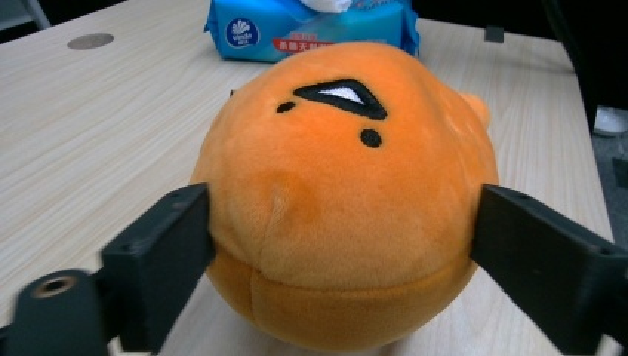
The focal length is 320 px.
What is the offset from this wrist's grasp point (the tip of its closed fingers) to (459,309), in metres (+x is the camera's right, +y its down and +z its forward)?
(0.062, 0.057, 0.044)

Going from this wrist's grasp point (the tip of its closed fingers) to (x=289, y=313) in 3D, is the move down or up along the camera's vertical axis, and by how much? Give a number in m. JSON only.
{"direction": "down", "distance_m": 0.026}

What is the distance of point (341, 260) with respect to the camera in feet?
0.239

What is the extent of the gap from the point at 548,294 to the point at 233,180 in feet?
0.251

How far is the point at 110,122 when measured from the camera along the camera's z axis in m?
0.265

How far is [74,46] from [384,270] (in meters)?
0.451

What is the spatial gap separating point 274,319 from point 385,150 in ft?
0.166

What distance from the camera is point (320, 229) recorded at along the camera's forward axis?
0.073 meters

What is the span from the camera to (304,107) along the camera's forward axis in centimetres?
8.2

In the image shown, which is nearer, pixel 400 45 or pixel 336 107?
pixel 336 107

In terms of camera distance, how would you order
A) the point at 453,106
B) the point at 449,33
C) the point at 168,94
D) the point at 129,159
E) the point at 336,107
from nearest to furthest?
the point at 336,107, the point at 453,106, the point at 129,159, the point at 168,94, the point at 449,33

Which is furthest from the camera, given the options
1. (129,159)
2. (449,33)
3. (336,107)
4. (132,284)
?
(449,33)

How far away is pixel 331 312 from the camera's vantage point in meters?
0.076

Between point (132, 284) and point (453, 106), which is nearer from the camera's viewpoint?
point (132, 284)

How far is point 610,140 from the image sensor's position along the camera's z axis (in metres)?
1.263

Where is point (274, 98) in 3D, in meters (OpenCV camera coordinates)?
(-0.011, -0.021, 0.087)

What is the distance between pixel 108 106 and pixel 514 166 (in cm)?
33.5

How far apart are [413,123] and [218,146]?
0.173 ft

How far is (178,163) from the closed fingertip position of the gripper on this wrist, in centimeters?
15.9

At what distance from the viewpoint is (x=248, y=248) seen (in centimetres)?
7.8

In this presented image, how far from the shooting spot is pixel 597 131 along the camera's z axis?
1274 mm

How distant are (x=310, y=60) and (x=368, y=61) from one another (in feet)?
0.056

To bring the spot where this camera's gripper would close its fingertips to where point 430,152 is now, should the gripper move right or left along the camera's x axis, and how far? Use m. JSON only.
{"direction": "right", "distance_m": 0.020}

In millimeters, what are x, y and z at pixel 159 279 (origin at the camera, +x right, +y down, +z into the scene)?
(-31, 21, 65)

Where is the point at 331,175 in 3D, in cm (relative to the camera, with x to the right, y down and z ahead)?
(0.4, -0.1, 7.4)

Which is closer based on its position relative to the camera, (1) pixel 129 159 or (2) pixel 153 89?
(1) pixel 129 159

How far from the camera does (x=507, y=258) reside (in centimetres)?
8.1
